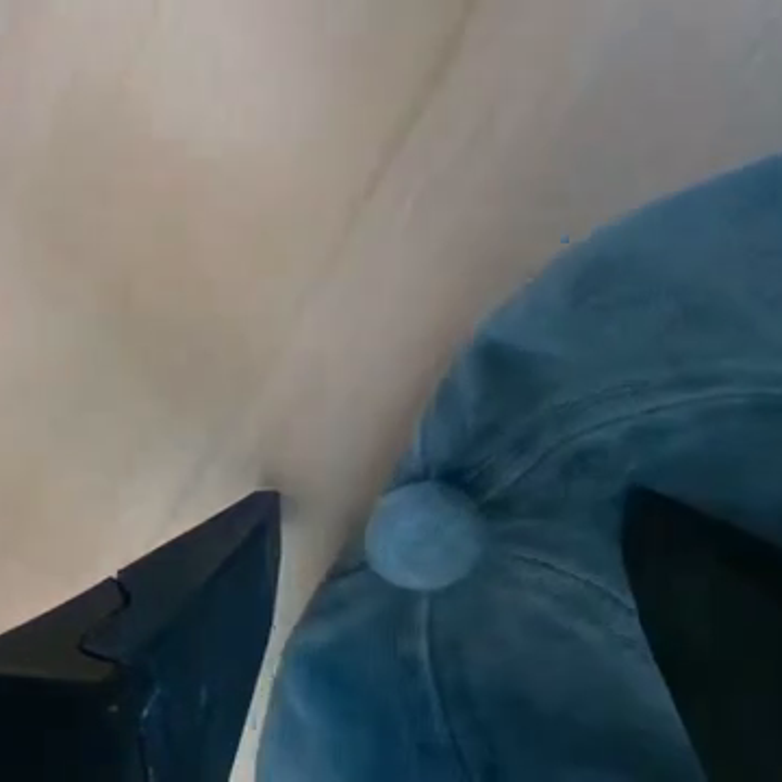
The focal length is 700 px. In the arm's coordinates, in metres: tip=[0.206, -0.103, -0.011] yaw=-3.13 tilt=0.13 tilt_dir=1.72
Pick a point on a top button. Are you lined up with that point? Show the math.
Top button: pixel (424, 535)
Where the gripper would land: (432, 519)
Gap right in the image ≈ -0.003 m
Gap up in the image ≈ 0.009 m, ignoring height (the point only appears below the landing spot because of the viewpoint)
Image right, in the arm's axes = (cos(yaw), sin(yaw)) = (cos(-3.13), sin(-3.13)) = (-1.000, -0.012)
Image up, in the arm's axes = (-sin(yaw), cos(yaw)) = (0.012, -1.000)
Move = gap right × image right + gap up × image up = -0.003 × (-1.000, -0.012) + 0.009 × (0.012, -1.000) = (0.003, -0.009) m
Goal = tip + move = (0.206, -0.103) + (0.003, -0.009) = (0.209, -0.112) m
Distance to move = √(0.003² + (-0.009)²) = 0.009 m
Lined up (within 0.02 m)? 0.009 < 0.02, so yes
